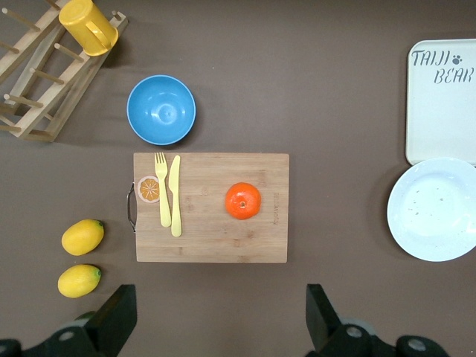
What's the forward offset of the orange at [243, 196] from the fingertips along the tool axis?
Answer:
About 15.5 inches along the axis.
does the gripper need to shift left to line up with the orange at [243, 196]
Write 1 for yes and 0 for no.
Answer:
0
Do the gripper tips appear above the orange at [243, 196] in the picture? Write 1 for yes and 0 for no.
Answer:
0.
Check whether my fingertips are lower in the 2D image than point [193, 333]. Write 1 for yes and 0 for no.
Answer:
0.
